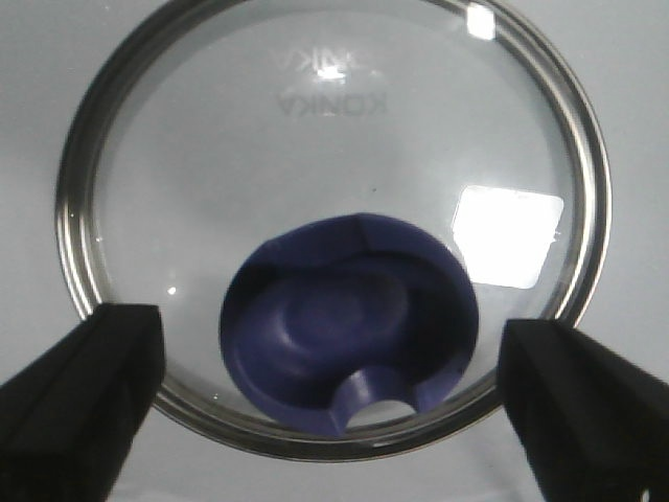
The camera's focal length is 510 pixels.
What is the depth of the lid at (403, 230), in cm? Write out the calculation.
Physical span ≈ 18.1 cm
Edge pixels: (59, 230), (606, 230)
Apparent span = 606 - 59 = 547 px
Depth = focal length · physical span / apparent span = 510 · 18.1 / 547 = 16.9 cm
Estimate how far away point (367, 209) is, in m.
0.17
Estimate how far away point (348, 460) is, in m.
0.20
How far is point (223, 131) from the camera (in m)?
0.16
